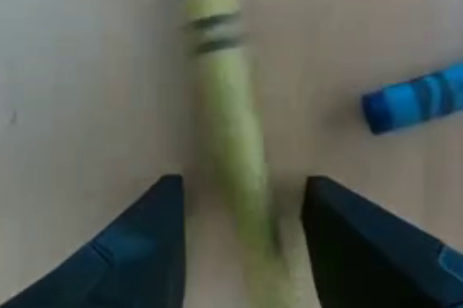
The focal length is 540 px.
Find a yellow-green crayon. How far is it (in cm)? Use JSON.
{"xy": [235, 165], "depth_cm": 10.4}
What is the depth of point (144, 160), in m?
0.107
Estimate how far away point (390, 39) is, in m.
0.102
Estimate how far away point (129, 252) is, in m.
0.072
